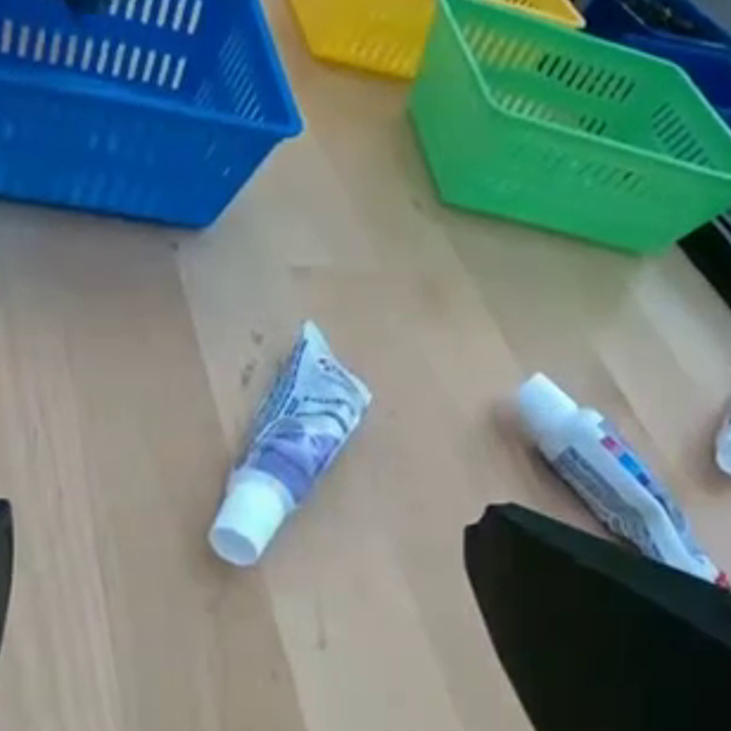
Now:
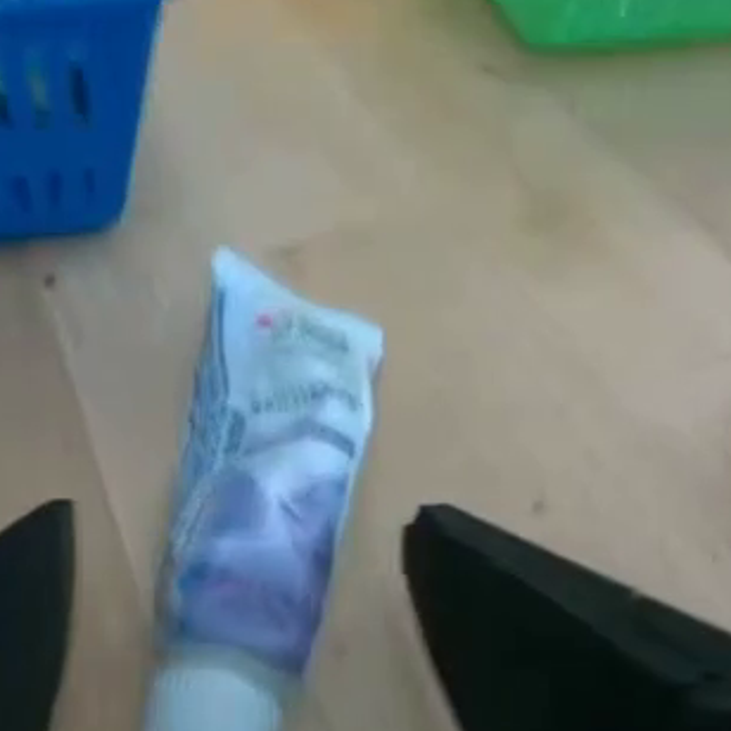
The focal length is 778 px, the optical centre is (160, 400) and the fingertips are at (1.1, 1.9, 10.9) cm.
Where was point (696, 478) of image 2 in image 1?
[463, 426]
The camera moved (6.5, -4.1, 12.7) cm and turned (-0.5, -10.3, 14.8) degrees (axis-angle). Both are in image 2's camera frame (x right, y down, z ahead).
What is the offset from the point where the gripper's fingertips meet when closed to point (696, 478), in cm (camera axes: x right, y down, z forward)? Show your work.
In image 1: (463, 426)
Lens distortion: small
Without the rotation = (463, 426) rotated by (0.5, 10.3, -14.8) degrees = (632, 317)
Disparity in y = 317 - 478 = -161 px
Pixels from centre = 317 - 400 = -83 px
Depth = (focal length * move down - pixels from centre * move ahead) / disparity = (778 * (-4.1) - (-83) * 12.7) / (-161) = (-3189.8 - (-1054.1)) / (-161) = -2135.7 / (-161) = 13.3 cm
Right of the camera = (x - centre x) * depth / focal length = (696 - 160) * 13.3 / 778 = 9.2 cm
Down from the camera = (y - centre y) * depth / focal length = (478 - 400) * 13.3 / 778 = 1.3 cm
Offset = (right, down, depth) - fingertips = (9.2, 1.3, 13.3) - (1.1, 1.9, 10.9) = (8.1, -0.6, 2.4) cm
Between the fingers? no
